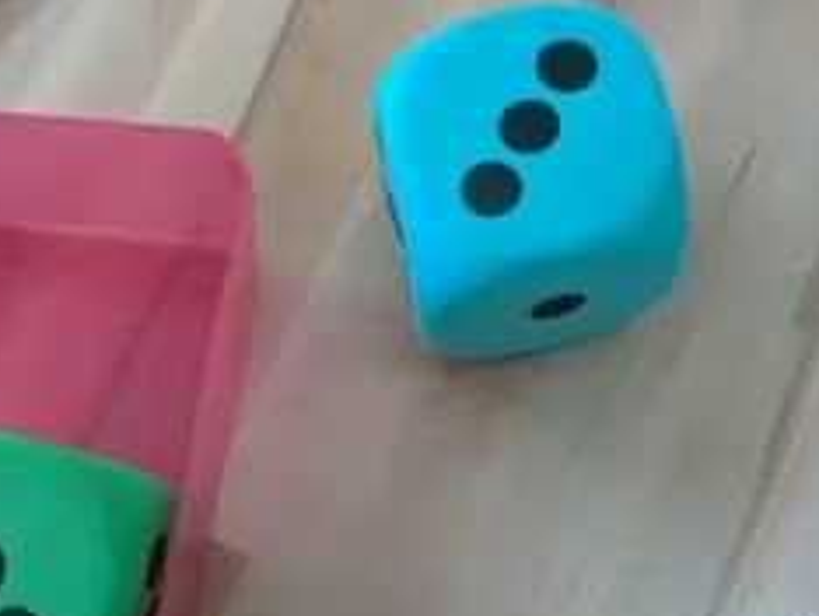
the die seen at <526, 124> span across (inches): 3
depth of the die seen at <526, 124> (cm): 32
